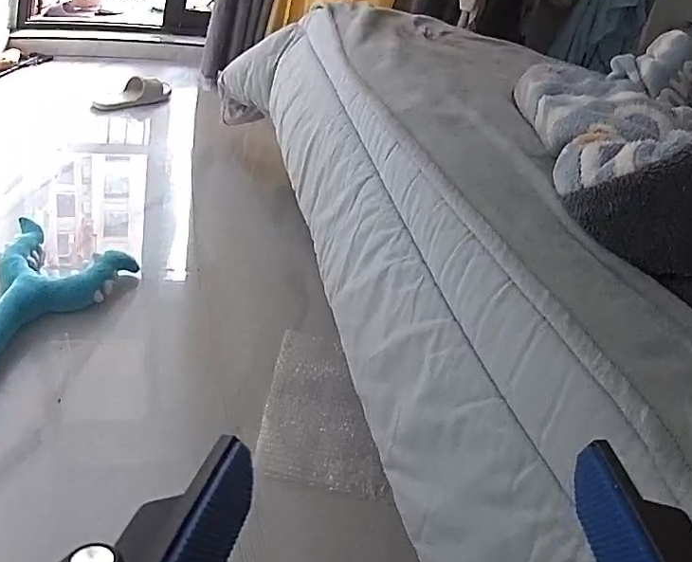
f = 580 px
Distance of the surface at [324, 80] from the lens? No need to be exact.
approximately 88 centimetres
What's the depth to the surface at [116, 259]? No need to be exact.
approximately 94 centimetres
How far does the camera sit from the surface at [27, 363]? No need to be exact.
approximately 77 centimetres
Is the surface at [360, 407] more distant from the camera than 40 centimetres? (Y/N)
Y
